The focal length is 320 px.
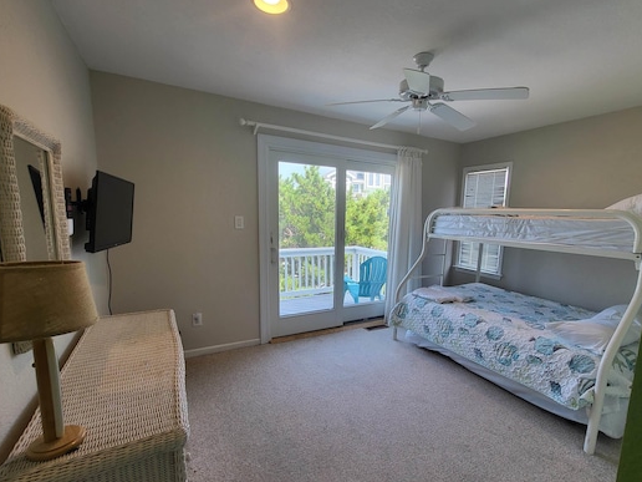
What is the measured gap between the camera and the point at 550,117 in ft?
10.1

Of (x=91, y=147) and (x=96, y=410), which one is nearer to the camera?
(x=96, y=410)

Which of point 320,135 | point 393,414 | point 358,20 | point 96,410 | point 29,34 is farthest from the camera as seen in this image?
point 320,135

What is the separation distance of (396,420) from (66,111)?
265 centimetres

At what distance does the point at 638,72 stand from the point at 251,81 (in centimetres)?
271

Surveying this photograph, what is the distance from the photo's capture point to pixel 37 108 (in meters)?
1.49

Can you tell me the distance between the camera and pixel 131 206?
2.27 metres

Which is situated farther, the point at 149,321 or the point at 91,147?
the point at 91,147

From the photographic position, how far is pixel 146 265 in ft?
8.98

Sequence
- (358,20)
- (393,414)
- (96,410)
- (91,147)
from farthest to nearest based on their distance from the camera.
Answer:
(91,147), (393,414), (358,20), (96,410)

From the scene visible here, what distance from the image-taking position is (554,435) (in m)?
1.80

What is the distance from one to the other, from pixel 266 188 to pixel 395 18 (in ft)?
5.93

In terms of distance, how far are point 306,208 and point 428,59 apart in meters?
1.78

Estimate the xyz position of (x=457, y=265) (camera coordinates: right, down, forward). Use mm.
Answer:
(1893, 355, 4209)

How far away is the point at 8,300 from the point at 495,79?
2857 mm

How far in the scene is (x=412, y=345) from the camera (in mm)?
3121

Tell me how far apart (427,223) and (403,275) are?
901 mm

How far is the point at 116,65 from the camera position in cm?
245

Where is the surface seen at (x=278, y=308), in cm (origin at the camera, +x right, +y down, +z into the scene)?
(-43, 72, 334)

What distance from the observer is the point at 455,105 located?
115 inches

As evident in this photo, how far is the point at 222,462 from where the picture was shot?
1679mm

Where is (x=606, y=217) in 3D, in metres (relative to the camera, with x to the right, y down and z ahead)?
(1.76, -0.14, 1.83)

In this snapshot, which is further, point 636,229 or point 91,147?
point 91,147
